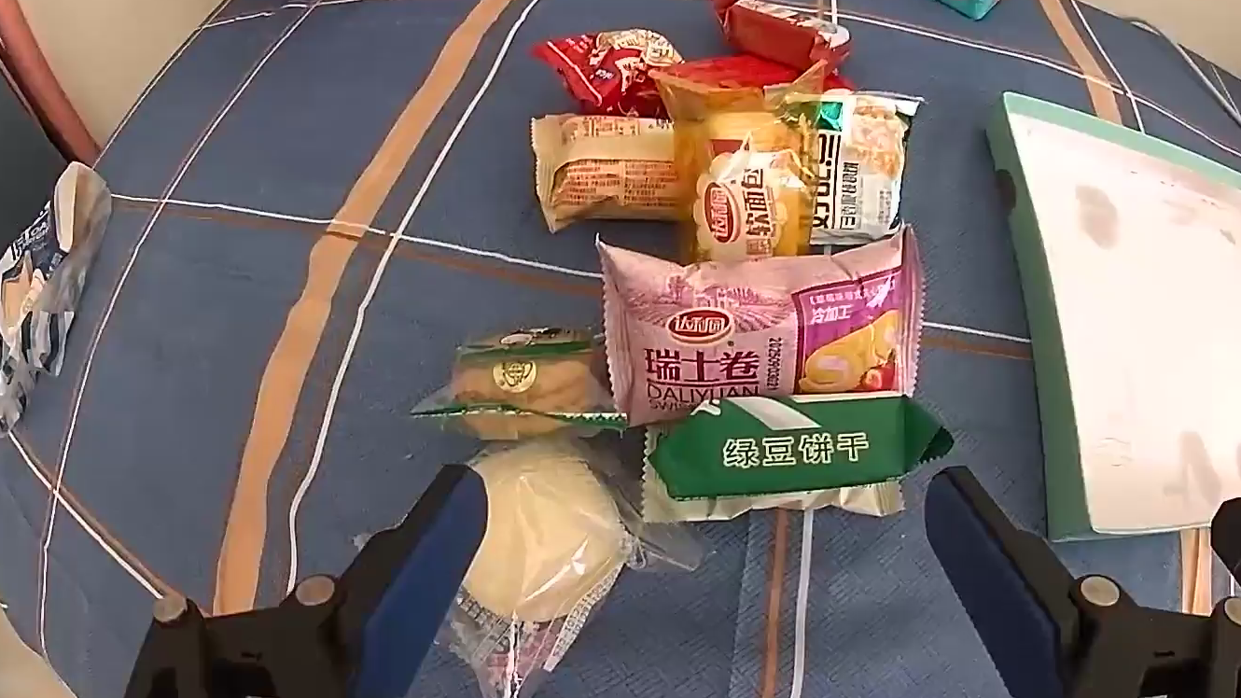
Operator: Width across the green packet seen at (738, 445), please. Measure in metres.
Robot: ~0.026 metres
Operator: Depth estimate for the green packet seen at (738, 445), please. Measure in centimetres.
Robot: ~15.1 centimetres
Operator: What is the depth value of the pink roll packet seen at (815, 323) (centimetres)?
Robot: ~16.4 centimetres
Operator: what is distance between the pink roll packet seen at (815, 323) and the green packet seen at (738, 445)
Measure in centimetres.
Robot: ~4.2 centimetres
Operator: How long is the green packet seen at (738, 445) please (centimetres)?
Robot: ~8.2 centimetres
